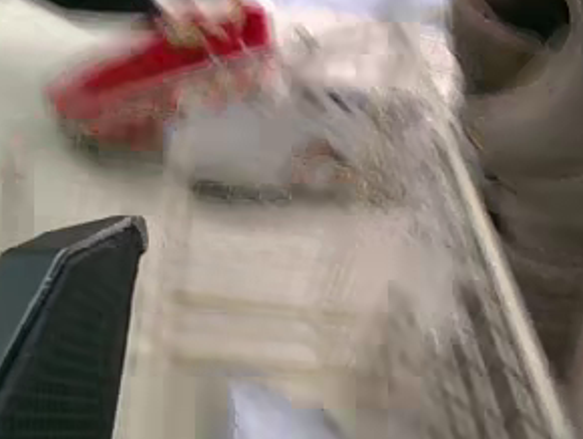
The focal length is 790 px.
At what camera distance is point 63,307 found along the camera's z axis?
0.076 metres

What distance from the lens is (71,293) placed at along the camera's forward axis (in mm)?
78

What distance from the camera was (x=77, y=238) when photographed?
0.087 m

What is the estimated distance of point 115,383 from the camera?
0.093m

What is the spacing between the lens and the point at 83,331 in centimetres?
8.1
